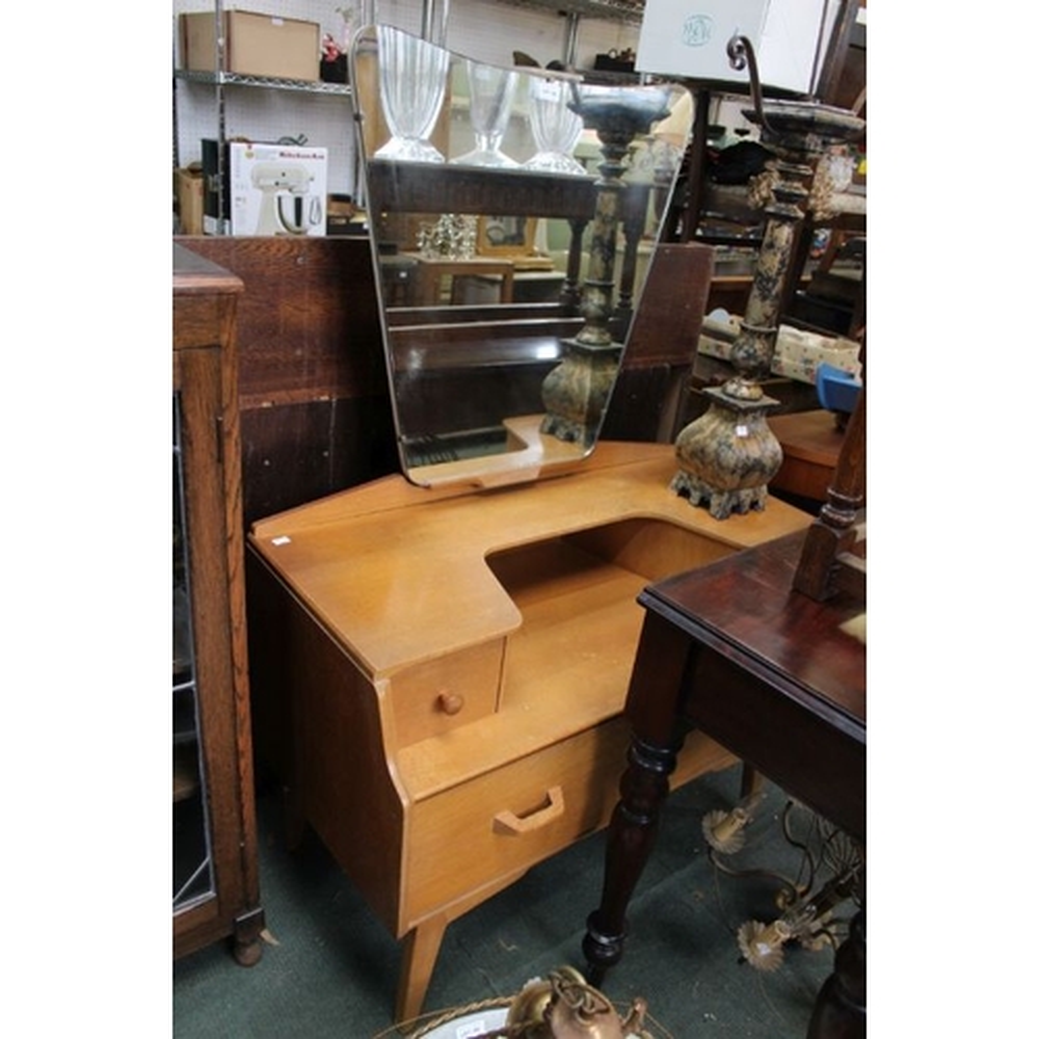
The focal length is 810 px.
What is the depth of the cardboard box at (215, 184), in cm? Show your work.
Edge pixels: (215, 139), (216, 229)
True size ~ 25.9 cm
Size in the image = sqrt((216 - 215)**2 + (229 - 139)**2) = 90 px
Depth = focal length * true size / size in the image = 810 * 25.9 / 90 = 233.1 cm
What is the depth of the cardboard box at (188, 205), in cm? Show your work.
Edge pixels: (188, 167), (188, 236)
True size ~ 20.3 cm
Size in the image = 236 - 167 = 69 px
Depth = focal length * true size / size in the image = 810 * 20.3 / 69 = 238.3 cm
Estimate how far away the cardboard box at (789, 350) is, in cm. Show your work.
Edge pixels: (700, 333), (860, 370)
True size ~ 33.9 cm
Size in the image = sqrt((860 - 700)**2 + (370 - 333)**2) = 164 px
Depth = focal length * true size / size in the image = 810 * 33.9 / 164 = 167.4 cm
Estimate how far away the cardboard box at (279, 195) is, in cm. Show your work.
Edge pixels: (229, 188), (327, 188)
True size ~ 27.9 cm
Size in the image = 327 - 229 = 98 px
Depth = focal length * true size / size in the image = 810 * 27.9 / 98 = 230.6 cm
